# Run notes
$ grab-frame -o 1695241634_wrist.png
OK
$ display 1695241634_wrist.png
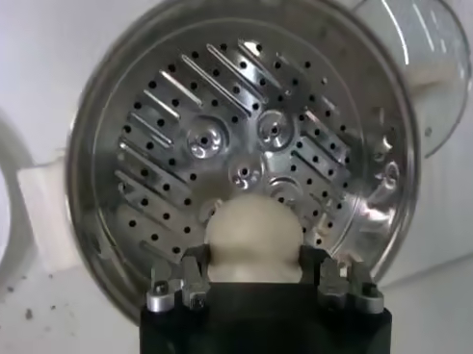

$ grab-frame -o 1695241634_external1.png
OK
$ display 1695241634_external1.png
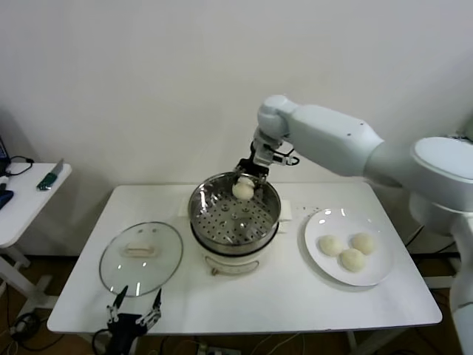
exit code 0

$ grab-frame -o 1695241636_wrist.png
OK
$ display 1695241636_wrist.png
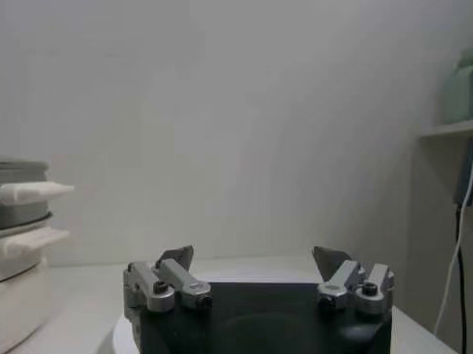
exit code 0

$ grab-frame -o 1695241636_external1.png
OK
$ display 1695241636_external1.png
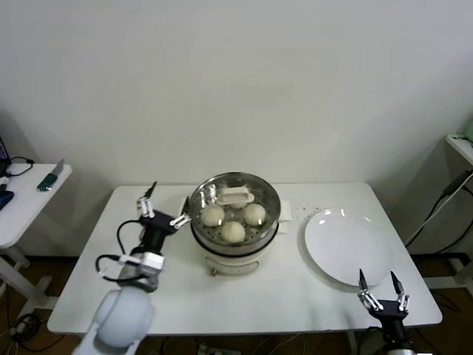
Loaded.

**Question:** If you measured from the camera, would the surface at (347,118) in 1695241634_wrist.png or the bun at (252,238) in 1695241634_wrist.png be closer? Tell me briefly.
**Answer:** The bun at (252,238) in 1695241634_wrist.png.

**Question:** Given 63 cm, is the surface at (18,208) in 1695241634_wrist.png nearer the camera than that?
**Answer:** yes

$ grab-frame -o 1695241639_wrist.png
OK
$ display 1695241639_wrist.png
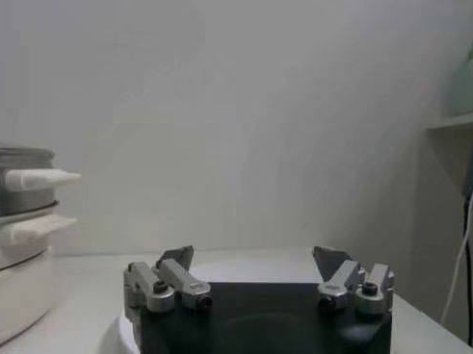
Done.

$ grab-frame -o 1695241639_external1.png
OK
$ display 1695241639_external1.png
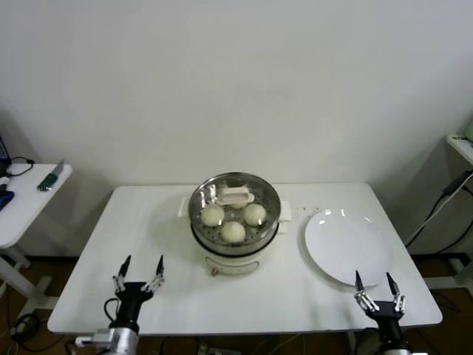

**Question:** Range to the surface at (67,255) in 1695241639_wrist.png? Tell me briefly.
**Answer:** It's 70.0 cm away.

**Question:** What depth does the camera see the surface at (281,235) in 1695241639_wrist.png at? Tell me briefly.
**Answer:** 74.6 cm.

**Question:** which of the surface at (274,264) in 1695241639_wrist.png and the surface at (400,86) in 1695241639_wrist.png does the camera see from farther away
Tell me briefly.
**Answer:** That's the surface at (400,86) in 1695241639_wrist.png.

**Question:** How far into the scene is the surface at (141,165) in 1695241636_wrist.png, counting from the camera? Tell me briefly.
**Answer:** 70.9 cm, roughly.

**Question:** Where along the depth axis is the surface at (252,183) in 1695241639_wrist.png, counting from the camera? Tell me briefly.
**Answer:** The surface at (252,183) in 1695241639_wrist.png sits about 73.4 cm away.

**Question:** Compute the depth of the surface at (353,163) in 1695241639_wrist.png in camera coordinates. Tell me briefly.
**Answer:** I'd estimate 75.7 cm.

